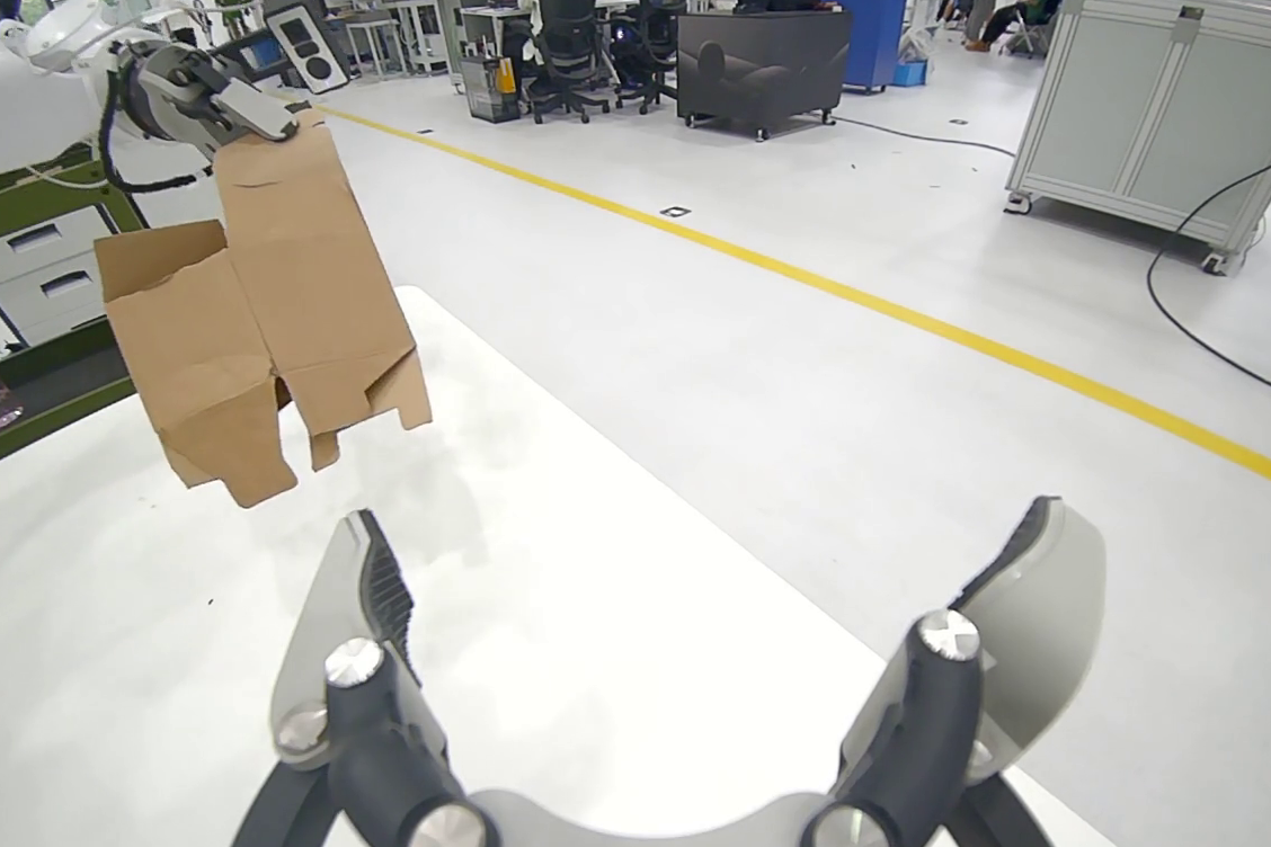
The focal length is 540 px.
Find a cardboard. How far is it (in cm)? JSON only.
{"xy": [280, 306], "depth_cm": 30.8}
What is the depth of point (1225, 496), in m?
1.221
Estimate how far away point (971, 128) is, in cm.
316.1
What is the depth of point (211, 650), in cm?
34.5
